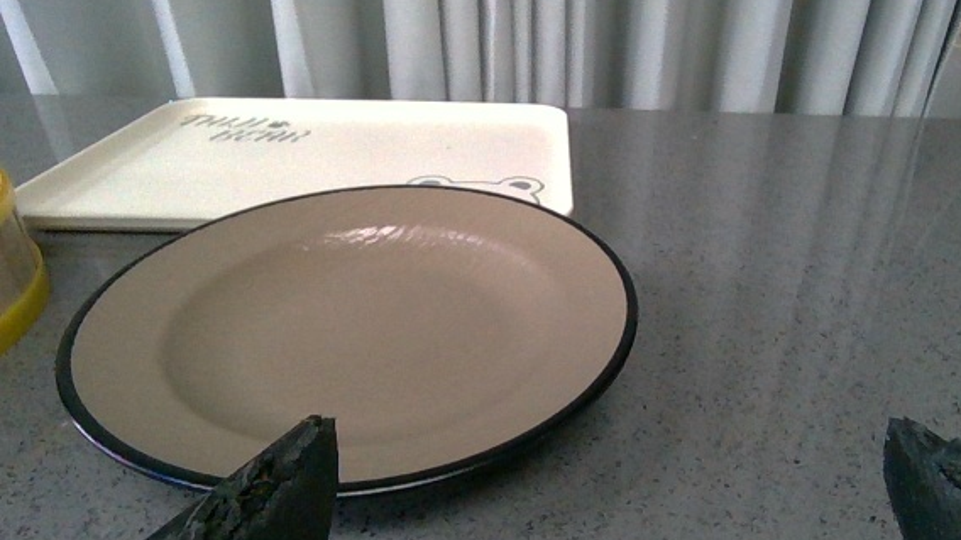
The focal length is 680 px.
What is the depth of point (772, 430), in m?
0.28
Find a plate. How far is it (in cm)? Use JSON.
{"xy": [449, 320], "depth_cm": 32.6}
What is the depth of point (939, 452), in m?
0.09
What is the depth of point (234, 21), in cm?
68.6
